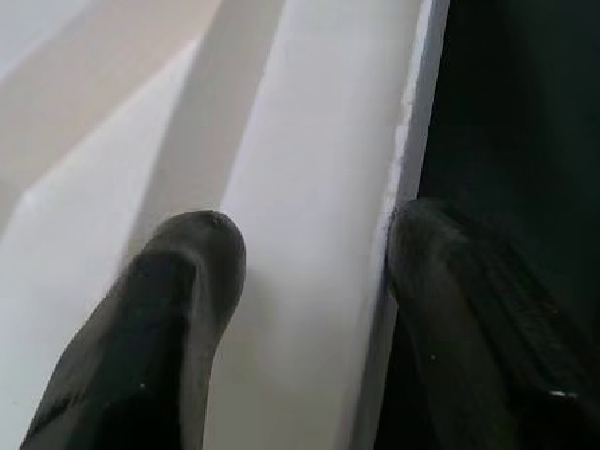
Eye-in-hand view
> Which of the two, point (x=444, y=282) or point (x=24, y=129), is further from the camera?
point (x=24, y=129)
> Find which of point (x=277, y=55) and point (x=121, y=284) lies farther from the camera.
point (x=277, y=55)
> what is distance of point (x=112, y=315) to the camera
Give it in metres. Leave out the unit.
0.066
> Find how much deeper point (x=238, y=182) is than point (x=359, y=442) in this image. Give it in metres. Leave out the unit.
0.060
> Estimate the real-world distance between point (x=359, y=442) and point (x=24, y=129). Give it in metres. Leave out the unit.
0.131
